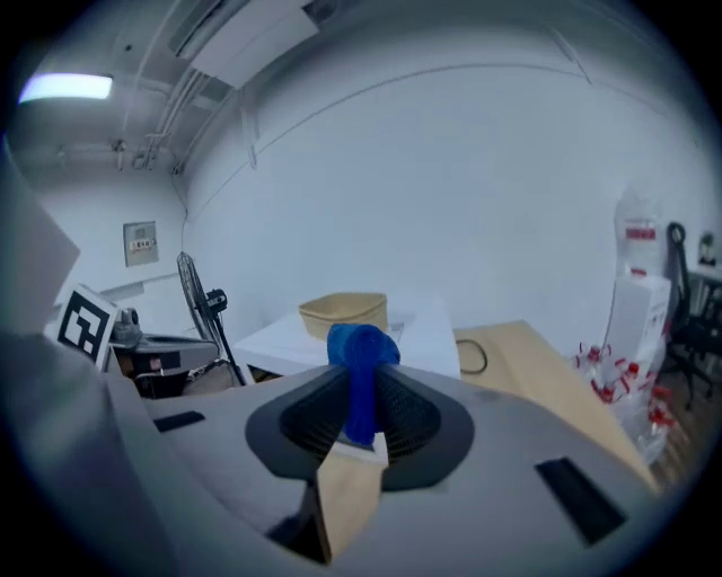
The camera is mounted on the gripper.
**Question:** Camera-to-surface at (396, 434) range? Reply in plain English.
**Answer:** Along the camera's viewing axis, the surface at (396, 434) is 7.9 centimeters out.

**Question:** Camera distance of the surface at (322, 271)? Reply in plain English.
**Answer:** Looking through the camera, the surface at (322, 271) is about 107.8 centimeters away.

**Question:** Please tell me the depth of the surface at (306, 351) as seen from the camera. Reply in plain English.
**Answer:** In camera coordinates, the surface at (306, 351) has a depth of 24.9 centimeters.

**Question:** Depth of the surface at (412, 406) from the viewer? Reply in plain English.
**Answer:** Looking through the camera, the surface at (412, 406) is about 6.6 centimeters away.

**Question:** Tell me the distance between the surface at (357, 422) and the surface at (306, 351). Reply in plain English.
**Answer:** In the real scene, the surface at (357, 422) and the surface at (306, 351) are separated by 17.5 centimeters, point to point.

**Question:** Give the 3D distance separating the surface at (241, 398) and the surface at (514, 298). Reply in plain English.
**Answer:** Between the surface at (241, 398) and the surface at (514, 298), the distance is 104.0 centimeters.

**Question:** For this photo, is the surface at (514, 298) or the surface at (241, 398) closer to the camera? Reply in plain English.
**Answer:** Between the surface at (514, 298) and the surface at (241, 398), the one closer to the camera is the surface at (241, 398).

**Question:** How much is the distance from the surface at (396, 434) to the surface at (412, 406)? Reply in plain English.
**Answer:** The Euclidean distance from the surface at (396, 434) to the surface at (412, 406) measures 3.4 centimeters.

